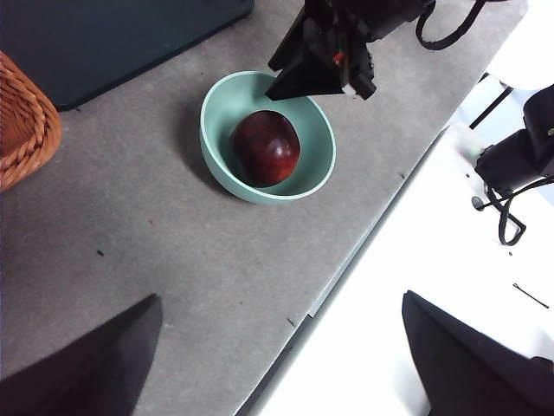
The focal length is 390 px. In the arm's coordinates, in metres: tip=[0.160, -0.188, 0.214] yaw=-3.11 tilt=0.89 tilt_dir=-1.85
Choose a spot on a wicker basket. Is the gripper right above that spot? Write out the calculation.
Wicker basket: pixel (22, 121)
Going straight down, the gripper lands at: (191, 366)
Gap right in the image: about -0.132 m
Gap up in the image: about 0.135 m
Image right, in the arm's axes = (cos(yaw), sin(yaw)) = (cos(-3.11), sin(-3.11)) = (-1.000, -0.032)
Image up, in the arm's axes = (-sin(yaw), cos(yaw)) = (0.032, -1.000)
Move = gap right * image right + gap up * image up = -0.132 * (-1.000, -0.032) + 0.135 * (0.032, -1.000) = (0.136, -0.131) m
Goal = tip + move = (0.160, -0.188) + (0.136, -0.131) = (0.296, -0.319) m
Length of the move = sqrt(0.136^2 + (-0.131)^2) = 0.189 m
Lined up (within 0.02 m)? 0.189 >= 0.02, so no
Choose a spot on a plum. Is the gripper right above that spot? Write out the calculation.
Plum: pixel (266, 147)
Going straight down, the gripper lands at: (191, 366)
Gap right in the image: about 0.033 m
Gap up in the image: about 0.159 m
Image right, in the arm's axes = (cos(yaw), sin(yaw)) = (cos(-3.11), sin(-3.11)) = (-1.000, -0.032)
Image up, in the arm's axes = (-sin(yaw), cos(yaw)) = (0.032, -1.000)
Move = gap right * image right + gap up * image up = 0.033 * (-1.000, -0.032) + 0.159 * (0.032, -1.000) = (-0.028, -0.160) m
Goal = tip + move = (0.160, -0.188) + (-0.028, -0.160) = (0.132, -0.348) m
Length of the move = sqrt((-0.028)^2 + (-0.160)^2) = 0.162 m
Lined up (within 0.02 m)? 0.162 >= 0.02, so no
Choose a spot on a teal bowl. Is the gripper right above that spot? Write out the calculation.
Teal bowl: pixel (235, 91)
Going straight down, the gripper lands at: (191, 366)
Gap right in the image: about 0.007 m
Gap up in the image: about 0.221 m
Image right, in the arm's axes = (cos(yaw), sin(yaw)) = (cos(-3.11), sin(-3.11)) = (-1.000, -0.032)
Image up, in the arm's axes = (-sin(yaw), cos(yaw)) = (0.032, -1.000)
Move = gap right * image right + gap up * image up = 0.007 * (-1.000, -0.032) + 0.221 * (0.032, -1.000) = (0.000, -0.221) m
Goal = tip + move = (0.160, -0.188) + (0.000, -0.221) = (0.160, -0.409) m
Length of the move = sqrt(0.000^2 + (-0.221)^2) = 0.221 m
Lined up (within 0.02 m)? 0.221 >= 0.02, so no
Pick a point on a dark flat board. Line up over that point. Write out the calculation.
Dark flat board: pixel (113, 35)
Going straight down, the gripper lands at: (191, 366)
Gap right in the image: about -0.102 m
Gap up in the image: about 0.273 m
Image right, in the arm's axes = (cos(yaw), sin(yaw)) = (cos(-3.11), sin(-3.11)) = (-1.000, -0.032)
Image up, in the arm's axes = (-sin(yaw), cos(yaw)) = (0.032, -1.000)
Move = gap right * image right + gap up * image up = -0.102 * (-1.000, -0.032) + 0.273 * (0.032, -1.000) = (0.111, -0.270) m
Goal = tip + move = (0.160, -0.188) + (0.111, -0.270) = (0.271, -0.458) m
Length of the move = sqrt(0.111^2 + (-0.270)^2) = 0.292 m
Lined up before moving (within 0.02 m)? 0.292 >= 0.02, so no
